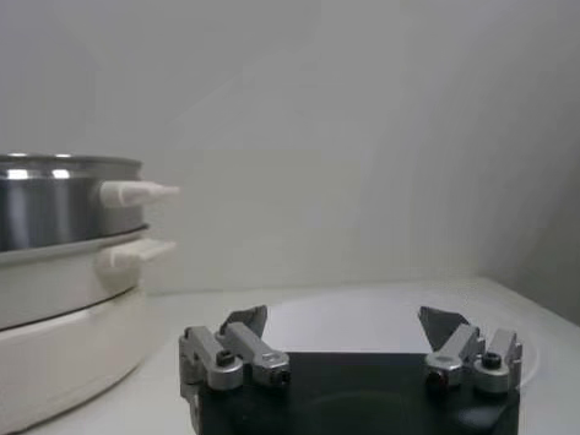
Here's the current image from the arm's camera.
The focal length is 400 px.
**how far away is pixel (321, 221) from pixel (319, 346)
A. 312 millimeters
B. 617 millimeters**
A

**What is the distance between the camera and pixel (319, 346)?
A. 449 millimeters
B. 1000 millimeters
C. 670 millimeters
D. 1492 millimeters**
A

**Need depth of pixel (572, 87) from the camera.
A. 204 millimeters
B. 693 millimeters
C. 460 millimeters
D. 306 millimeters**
B

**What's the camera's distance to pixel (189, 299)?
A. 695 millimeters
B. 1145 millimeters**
A

